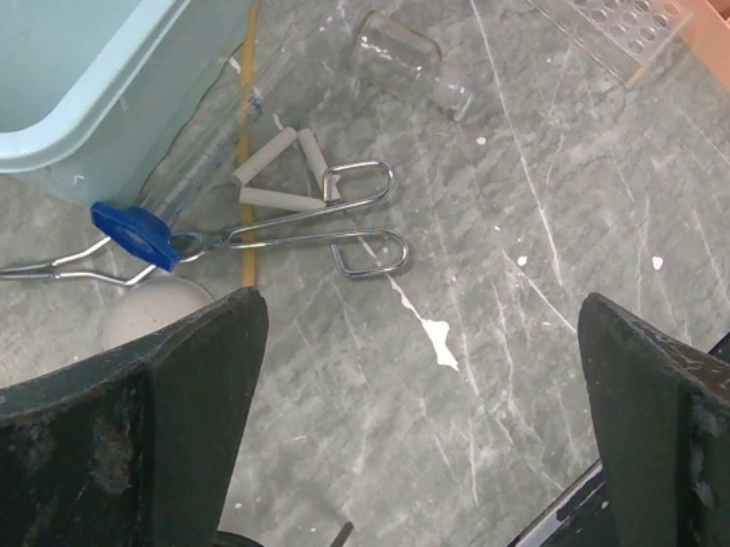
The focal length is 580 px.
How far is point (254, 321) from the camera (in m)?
0.14
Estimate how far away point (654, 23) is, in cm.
46.1
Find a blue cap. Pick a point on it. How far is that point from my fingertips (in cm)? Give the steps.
Where the fingertips would meet: pixel (421, 300), depth ≈ 14.9 cm
Blue cap: pixel (131, 225), depth ≈ 30.8 cm
Forward = object depth - fingertip depth = 30.8 - 14.9 = 15.9 cm
Right of the fingertips ≈ -16.2 cm
Down from the fingertips ≈ -2.1 cm
Straight-line distance = √(forward² + right² + down²) = √(15.9² + (-16.2)² + (-2.1)²) = 22.8 cm
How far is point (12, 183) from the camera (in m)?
0.35
